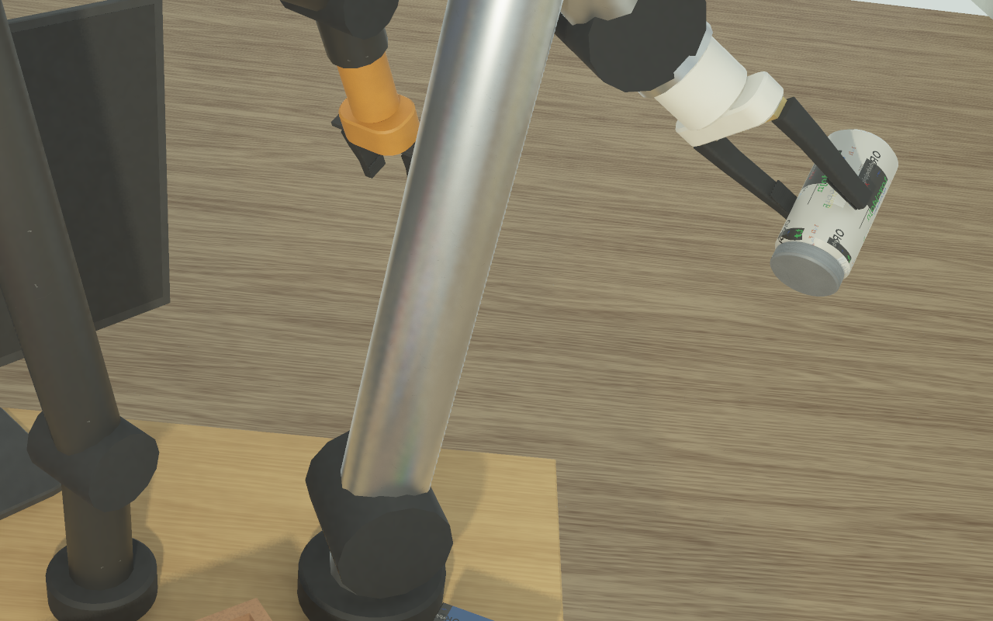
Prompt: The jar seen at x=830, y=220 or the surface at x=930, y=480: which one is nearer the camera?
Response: The jar seen at x=830, y=220 is closer.

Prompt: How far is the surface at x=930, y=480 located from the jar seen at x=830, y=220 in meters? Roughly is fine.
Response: It's about 1.71 m.

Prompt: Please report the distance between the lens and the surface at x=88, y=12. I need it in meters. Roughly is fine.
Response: It's roughly 1.15 m from the lens.

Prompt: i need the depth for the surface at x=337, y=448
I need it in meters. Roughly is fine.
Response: It's roughly 1.16 m from the lens.

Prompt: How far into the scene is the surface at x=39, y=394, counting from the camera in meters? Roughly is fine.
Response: Looks like 1.01 m.

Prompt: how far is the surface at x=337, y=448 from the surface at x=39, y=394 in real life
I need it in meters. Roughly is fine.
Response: Just about 0.27 m.

